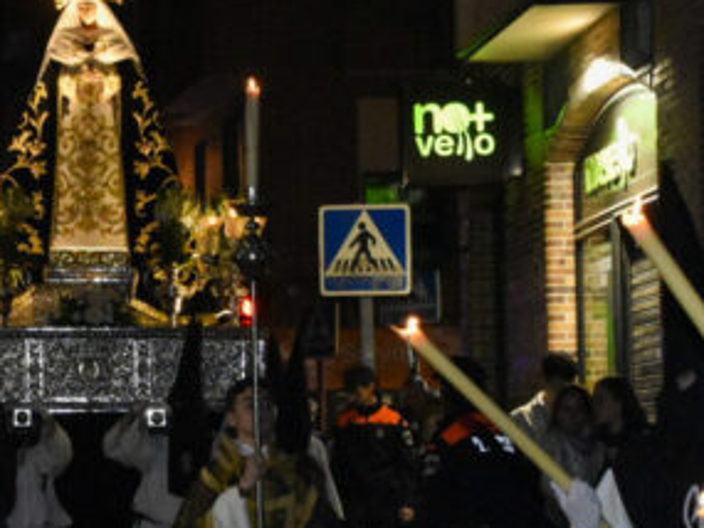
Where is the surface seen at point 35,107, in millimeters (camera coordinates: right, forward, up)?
(-2235, 17837, 1112)

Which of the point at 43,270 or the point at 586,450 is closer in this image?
the point at 586,450

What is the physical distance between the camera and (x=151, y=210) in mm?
17764

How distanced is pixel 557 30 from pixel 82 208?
5.38m

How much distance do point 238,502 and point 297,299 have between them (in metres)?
26.2

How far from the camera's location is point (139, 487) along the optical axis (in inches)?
621

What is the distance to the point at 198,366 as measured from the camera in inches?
554

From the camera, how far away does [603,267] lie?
21.4 metres

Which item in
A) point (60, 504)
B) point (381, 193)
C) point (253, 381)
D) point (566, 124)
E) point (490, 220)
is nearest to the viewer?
point (253, 381)

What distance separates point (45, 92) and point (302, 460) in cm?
714

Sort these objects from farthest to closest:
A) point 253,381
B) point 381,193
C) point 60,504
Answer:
point 381,193 > point 60,504 > point 253,381

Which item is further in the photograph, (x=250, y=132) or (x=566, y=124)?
(x=566, y=124)

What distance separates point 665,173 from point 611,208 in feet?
44.4

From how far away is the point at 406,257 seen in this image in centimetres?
1746

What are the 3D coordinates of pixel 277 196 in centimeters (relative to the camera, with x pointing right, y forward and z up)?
(-111, 3788, 102)

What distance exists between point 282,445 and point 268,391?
0.36 metres

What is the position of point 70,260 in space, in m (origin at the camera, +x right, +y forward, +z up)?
(-1.96, 17.51, 0.03)

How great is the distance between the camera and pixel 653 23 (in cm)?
1924

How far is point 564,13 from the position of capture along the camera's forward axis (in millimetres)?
20557

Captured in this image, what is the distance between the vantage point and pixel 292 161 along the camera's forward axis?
37794 millimetres

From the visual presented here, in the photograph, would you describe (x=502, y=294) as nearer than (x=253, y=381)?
No

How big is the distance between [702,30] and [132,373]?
15.2 feet

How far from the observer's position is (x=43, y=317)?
17103 mm
